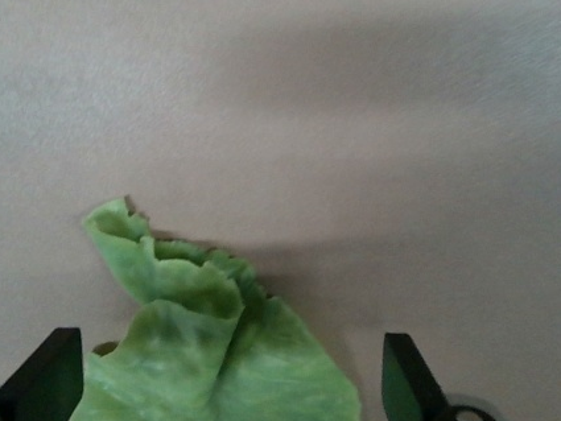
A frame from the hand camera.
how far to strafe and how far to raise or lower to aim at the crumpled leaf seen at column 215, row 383 left: 0.9 centimetres, down: 2.6 centimetres
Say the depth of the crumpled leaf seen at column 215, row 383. 19.8 centimetres
